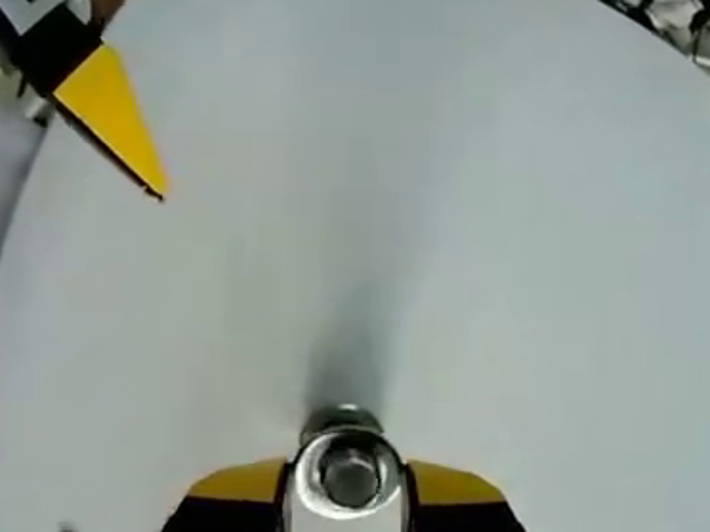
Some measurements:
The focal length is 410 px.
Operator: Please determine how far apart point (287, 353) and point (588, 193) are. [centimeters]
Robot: approximately 19.1 cm
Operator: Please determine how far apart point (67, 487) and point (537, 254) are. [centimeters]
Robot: approximately 27.8 cm
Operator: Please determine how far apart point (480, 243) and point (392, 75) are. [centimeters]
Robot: approximately 10.6 cm
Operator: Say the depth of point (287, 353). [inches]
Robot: approximately 6.9 in
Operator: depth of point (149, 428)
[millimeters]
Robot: approximately 162 mm
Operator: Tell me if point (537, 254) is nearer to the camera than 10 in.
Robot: yes
